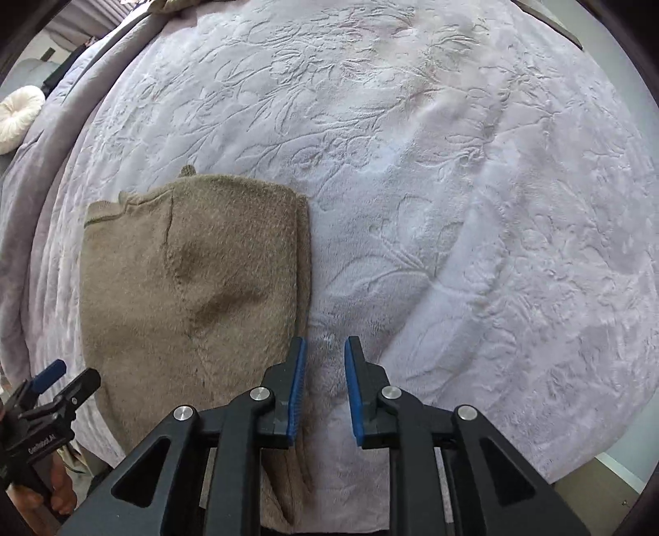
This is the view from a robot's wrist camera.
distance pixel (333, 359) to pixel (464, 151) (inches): 7
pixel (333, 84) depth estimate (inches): 7
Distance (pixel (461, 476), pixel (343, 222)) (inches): 6
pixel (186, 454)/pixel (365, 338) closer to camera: pixel (186, 454)
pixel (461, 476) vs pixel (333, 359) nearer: pixel (461, 476)
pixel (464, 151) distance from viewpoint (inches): 6
